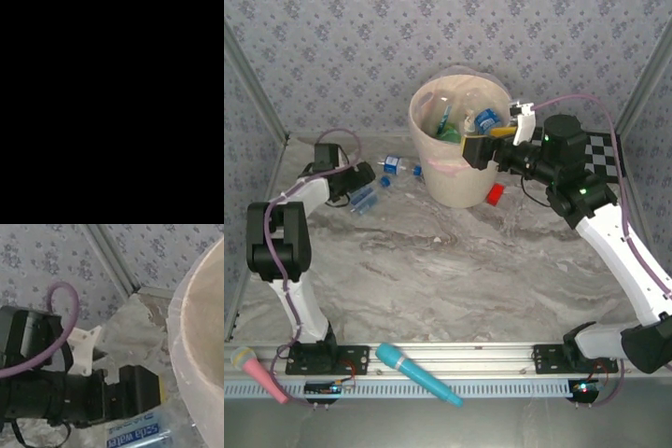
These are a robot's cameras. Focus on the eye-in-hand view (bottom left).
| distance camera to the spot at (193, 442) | 57.7 cm |
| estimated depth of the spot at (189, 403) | 26.3 cm |
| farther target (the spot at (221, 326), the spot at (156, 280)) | the spot at (156, 280) |
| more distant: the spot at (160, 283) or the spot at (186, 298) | the spot at (160, 283) |
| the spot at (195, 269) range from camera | 32.4 cm |
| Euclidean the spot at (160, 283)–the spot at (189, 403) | 65.2 cm |
